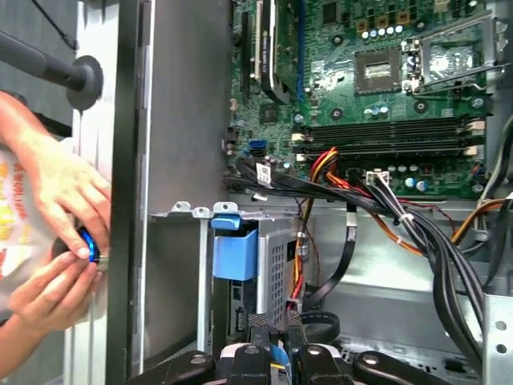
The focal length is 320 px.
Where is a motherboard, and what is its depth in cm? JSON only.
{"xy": [378, 80], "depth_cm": 29.7}
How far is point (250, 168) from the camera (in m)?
0.286
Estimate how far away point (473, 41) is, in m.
0.264
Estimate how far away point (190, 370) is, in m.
0.096
